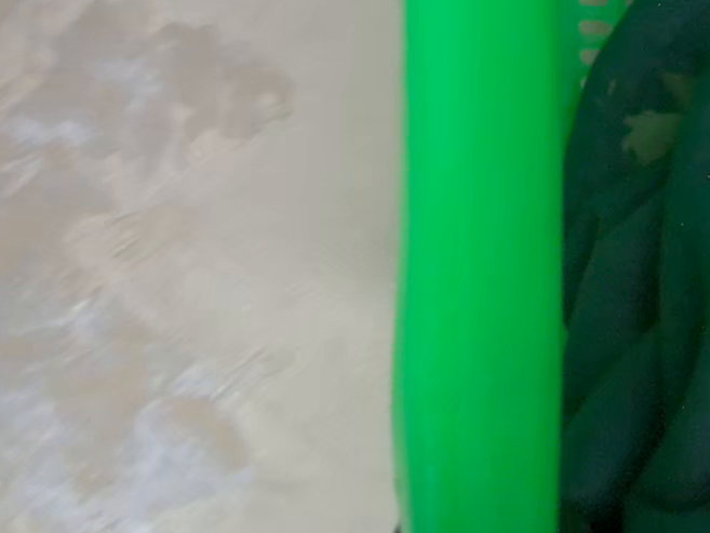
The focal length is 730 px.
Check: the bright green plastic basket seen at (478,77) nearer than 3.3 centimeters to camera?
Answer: No.
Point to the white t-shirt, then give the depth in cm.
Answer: I don't see the white t-shirt anywhere in the frame.
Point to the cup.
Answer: I can't find the cup in this picture.
